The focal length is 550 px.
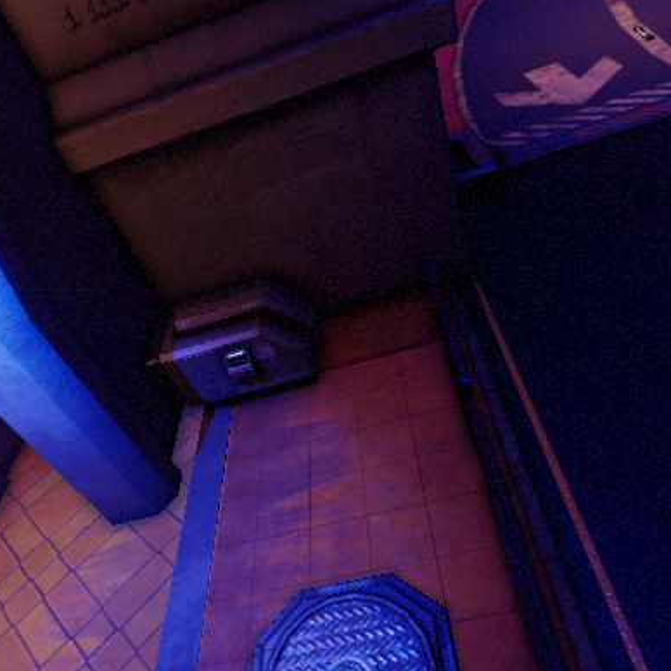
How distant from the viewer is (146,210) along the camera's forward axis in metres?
8.50

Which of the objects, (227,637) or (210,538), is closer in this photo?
(227,637)

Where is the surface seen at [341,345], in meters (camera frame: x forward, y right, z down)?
(8.99, 0.10, 0.20)

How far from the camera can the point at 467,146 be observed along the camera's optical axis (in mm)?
12808

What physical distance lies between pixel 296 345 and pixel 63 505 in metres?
4.22

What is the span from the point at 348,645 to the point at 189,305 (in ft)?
18.5

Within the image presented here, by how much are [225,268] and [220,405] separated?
7.26 feet

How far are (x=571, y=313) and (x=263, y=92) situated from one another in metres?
5.22

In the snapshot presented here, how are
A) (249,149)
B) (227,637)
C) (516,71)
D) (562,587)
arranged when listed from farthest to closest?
1. (516,71)
2. (249,149)
3. (227,637)
4. (562,587)

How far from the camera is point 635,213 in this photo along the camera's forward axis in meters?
9.68

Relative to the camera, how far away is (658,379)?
6.81 meters

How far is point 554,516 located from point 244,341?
178 inches

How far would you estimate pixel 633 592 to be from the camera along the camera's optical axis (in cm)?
495

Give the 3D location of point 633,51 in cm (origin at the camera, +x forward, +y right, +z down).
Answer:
(1531, 776, -726)

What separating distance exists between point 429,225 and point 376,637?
19.8ft

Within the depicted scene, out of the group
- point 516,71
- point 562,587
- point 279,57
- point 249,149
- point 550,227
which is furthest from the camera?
point 516,71

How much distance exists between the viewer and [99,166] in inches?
308

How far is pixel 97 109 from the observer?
7.73 metres

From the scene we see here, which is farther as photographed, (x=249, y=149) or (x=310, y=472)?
(x=249, y=149)

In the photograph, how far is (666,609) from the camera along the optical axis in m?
4.75

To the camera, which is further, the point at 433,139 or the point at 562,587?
the point at 433,139

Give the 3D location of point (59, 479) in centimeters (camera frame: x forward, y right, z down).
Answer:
(847, -431, 229)

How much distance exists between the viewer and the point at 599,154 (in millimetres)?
11625
